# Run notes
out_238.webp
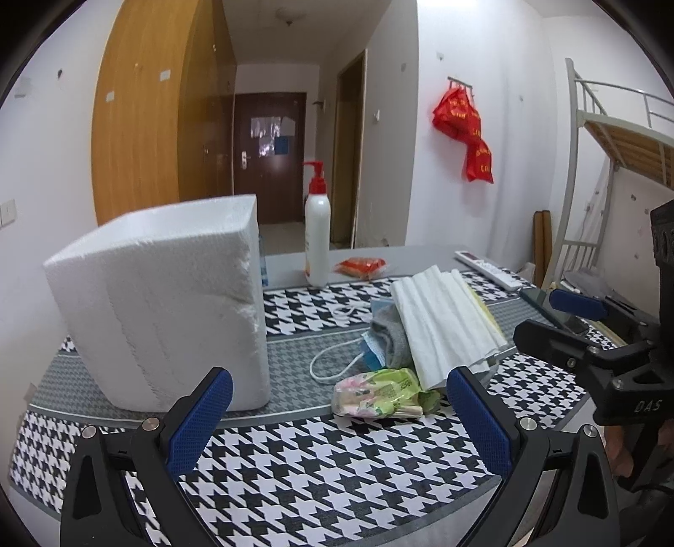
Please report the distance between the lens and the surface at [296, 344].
about 29.7cm

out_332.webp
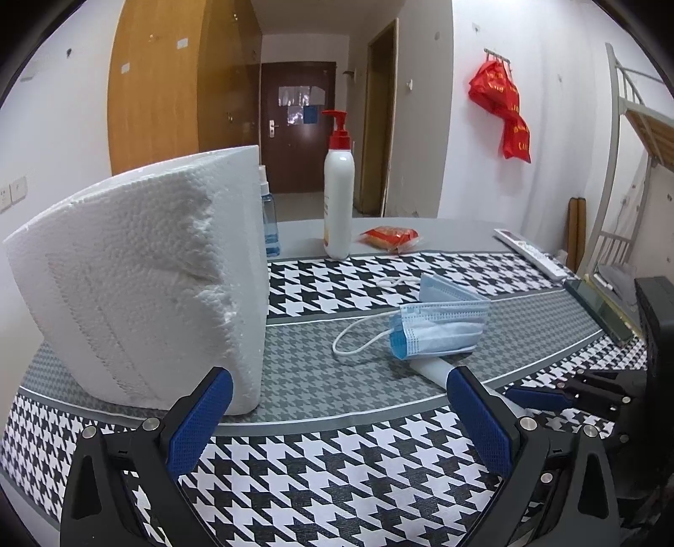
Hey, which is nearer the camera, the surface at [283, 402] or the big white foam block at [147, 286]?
the big white foam block at [147, 286]

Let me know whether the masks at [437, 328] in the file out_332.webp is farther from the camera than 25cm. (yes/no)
no

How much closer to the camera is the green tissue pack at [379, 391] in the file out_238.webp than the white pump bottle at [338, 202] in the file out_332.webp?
9.9cm

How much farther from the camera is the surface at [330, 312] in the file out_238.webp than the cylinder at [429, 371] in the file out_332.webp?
16.7cm

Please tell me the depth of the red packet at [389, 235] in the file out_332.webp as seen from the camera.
about 37.8cm

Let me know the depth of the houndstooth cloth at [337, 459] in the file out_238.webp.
about 17.3cm

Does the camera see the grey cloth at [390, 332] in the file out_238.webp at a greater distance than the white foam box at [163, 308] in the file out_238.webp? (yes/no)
yes

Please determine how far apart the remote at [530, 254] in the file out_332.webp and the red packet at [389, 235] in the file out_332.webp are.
about 27.6cm

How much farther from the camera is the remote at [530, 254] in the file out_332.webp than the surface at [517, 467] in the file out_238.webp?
33.2cm

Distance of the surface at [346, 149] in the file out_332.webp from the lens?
about 28.9cm

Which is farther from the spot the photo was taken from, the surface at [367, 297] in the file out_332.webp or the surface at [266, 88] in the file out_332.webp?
the surface at [266, 88] in the file out_332.webp

